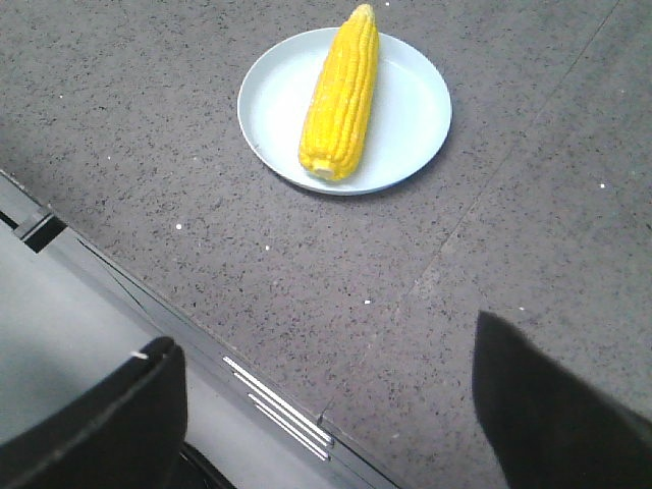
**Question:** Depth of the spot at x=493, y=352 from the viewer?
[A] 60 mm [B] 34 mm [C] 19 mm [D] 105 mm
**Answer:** [D]

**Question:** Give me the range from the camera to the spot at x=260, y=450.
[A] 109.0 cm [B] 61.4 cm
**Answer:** [A]

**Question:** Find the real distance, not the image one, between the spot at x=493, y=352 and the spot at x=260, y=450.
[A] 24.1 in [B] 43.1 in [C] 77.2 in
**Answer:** [B]

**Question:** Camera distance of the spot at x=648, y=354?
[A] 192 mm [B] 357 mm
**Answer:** [B]

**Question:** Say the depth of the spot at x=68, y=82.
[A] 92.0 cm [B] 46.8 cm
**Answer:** [B]

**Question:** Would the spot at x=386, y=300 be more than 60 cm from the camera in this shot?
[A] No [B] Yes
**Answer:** [A]

